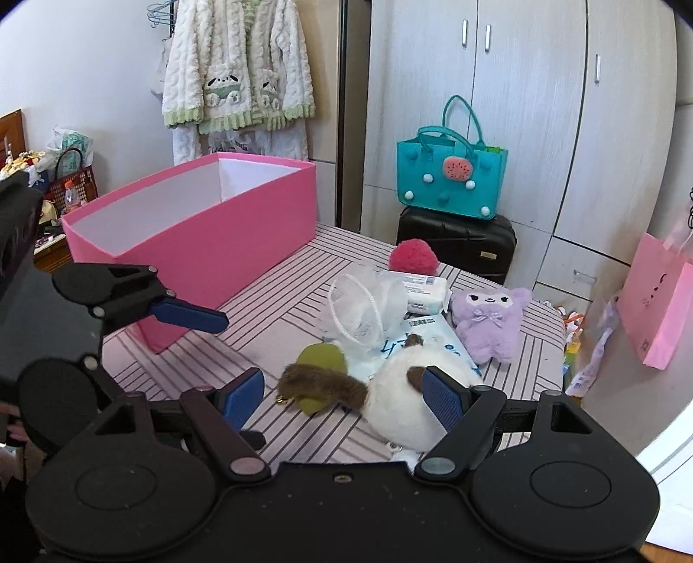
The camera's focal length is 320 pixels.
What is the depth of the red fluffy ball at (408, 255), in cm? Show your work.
Physical span ≈ 5.6 cm
Edges: (391, 253), (437, 259)
Span in pixels = sqrt((437 - 391)^2 + (259 - 253)^2) = 46 px
Distance from the camera = focal length * physical span / span in pixels = 320 * 5.6 / 46 = 39.0 cm
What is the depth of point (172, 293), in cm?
20.2
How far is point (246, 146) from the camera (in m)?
1.337
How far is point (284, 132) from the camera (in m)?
1.159
